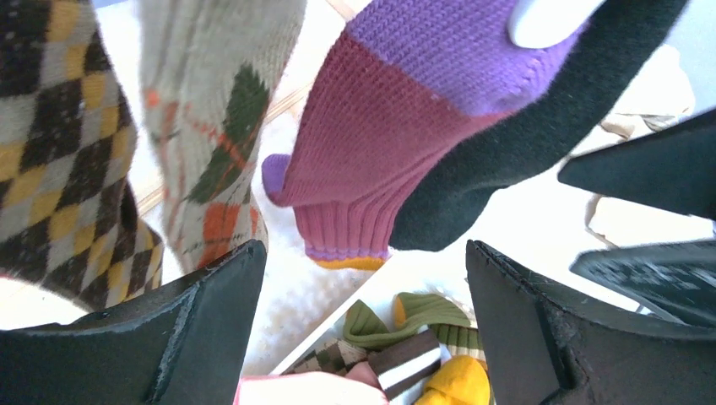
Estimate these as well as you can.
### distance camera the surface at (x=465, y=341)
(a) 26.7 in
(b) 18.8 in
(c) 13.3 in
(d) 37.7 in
(c) 13.3 in

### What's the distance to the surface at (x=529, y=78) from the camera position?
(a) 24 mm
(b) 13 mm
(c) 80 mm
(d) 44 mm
(c) 80 mm

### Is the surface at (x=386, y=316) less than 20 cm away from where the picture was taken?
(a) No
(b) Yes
(a) No

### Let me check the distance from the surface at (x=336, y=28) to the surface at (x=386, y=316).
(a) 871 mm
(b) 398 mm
(b) 398 mm

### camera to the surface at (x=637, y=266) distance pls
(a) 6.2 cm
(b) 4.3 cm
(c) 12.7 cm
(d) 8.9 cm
(c) 12.7 cm

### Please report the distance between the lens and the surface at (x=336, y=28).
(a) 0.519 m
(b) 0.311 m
(a) 0.519 m

